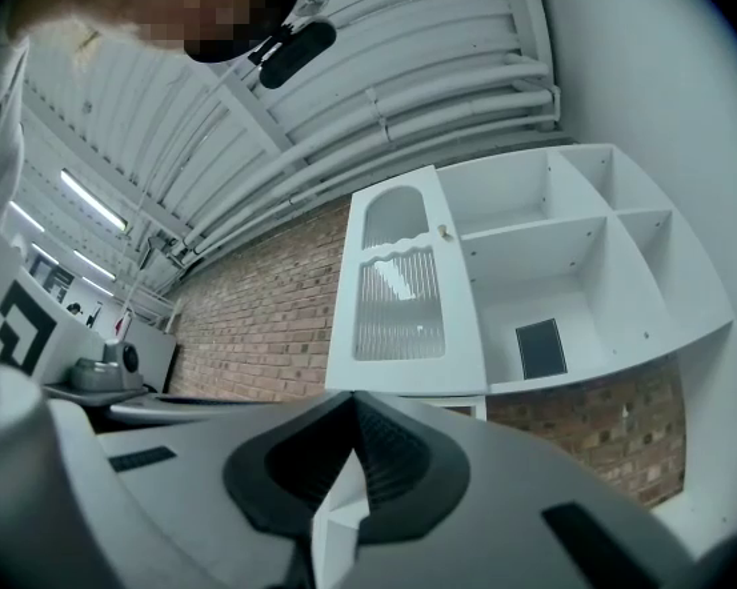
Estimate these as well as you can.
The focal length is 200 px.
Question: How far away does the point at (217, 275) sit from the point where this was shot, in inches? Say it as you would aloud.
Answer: Sixty-nine inches

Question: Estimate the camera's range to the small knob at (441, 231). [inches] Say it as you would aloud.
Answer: Sixteen inches

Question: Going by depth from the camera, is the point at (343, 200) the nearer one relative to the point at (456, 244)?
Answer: Nope

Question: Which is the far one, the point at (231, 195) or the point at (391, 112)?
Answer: The point at (231, 195)

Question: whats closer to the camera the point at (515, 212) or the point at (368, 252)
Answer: The point at (368, 252)

